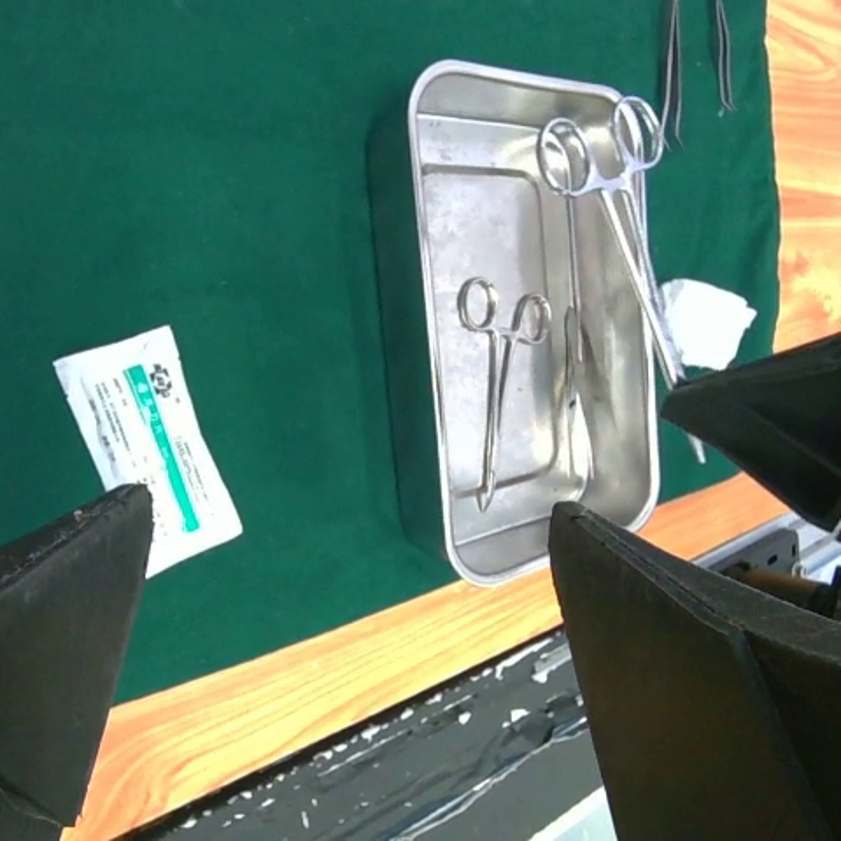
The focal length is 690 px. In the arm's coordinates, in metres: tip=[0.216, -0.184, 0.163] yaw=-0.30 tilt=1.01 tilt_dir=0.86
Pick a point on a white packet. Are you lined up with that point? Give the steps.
White packet: at (123, 386)
Where the gripper would land if it went straight down: (151, 472)
Offset right in the image ≈ -0.013 m
Offset up in the image ≈ 0.034 m
Image right, in the arm's axes = (cos(yaw), sin(yaw)) = (cos(-0.30), sin(-0.30)) = (0.955, -0.296)
Image up, in the arm's axes = (-sin(yaw), cos(yaw)) = (0.296, 0.955)
Move = offset right × image right + offset up × image up = -0.013 × (0.955, -0.296) + 0.034 × (0.296, 0.955) = (-0.002, 0.036) m
Target = tip + move = (0.216, -0.184) + (-0.002, 0.036) = (0.214, -0.148) m
Distance to move = √((-0.002)² + 0.036²) = 0.036 m
Lined up (within 0.02 m)? 0.036 ≥ 0.02, so no
